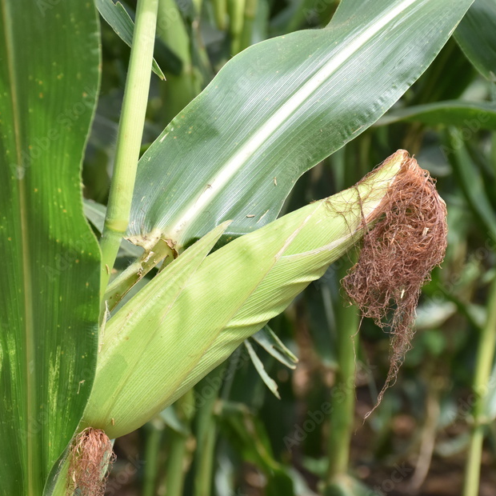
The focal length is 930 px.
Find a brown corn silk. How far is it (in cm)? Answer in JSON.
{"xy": [400, 256], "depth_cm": 54.2}
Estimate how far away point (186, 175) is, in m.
0.57
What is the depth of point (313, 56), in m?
0.62
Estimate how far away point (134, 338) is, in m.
0.49
